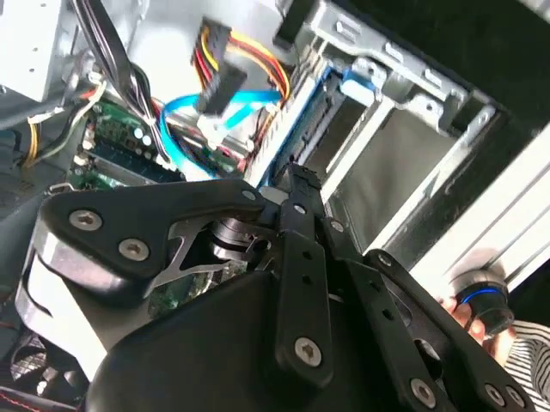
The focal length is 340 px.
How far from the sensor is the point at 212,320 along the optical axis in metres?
0.069

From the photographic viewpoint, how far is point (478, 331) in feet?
1.250

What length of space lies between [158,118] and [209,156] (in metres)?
0.050

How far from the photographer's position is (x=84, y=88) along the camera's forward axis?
275 mm

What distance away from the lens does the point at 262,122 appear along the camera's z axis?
261 mm

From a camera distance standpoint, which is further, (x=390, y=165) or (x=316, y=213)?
(x=390, y=165)

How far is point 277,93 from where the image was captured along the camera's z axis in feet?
0.739

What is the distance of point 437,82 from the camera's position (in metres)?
0.154

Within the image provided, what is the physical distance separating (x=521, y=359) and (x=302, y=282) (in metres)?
0.873

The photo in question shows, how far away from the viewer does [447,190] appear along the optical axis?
6.83 inches

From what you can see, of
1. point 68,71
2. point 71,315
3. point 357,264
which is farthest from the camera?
point 68,71

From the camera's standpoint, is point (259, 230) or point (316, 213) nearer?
point (259, 230)

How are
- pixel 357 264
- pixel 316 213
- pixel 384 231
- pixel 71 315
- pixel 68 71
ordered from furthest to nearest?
pixel 68 71 > pixel 384 231 > pixel 316 213 > pixel 357 264 > pixel 71 315

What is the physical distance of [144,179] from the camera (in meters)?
0.316

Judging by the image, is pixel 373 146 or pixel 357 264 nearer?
pixel 357 264

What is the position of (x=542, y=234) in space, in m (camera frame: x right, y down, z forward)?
(0.314, 0.035, 0.393)

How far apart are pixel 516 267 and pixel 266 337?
0.464 m

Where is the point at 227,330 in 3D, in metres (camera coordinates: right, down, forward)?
(-0.009, 0.025, 0.068)

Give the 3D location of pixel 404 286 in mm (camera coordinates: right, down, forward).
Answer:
(42, 26, 108)

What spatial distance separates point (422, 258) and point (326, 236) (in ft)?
0.340

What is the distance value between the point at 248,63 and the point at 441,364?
0.284 m

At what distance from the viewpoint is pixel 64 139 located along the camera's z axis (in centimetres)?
32.0
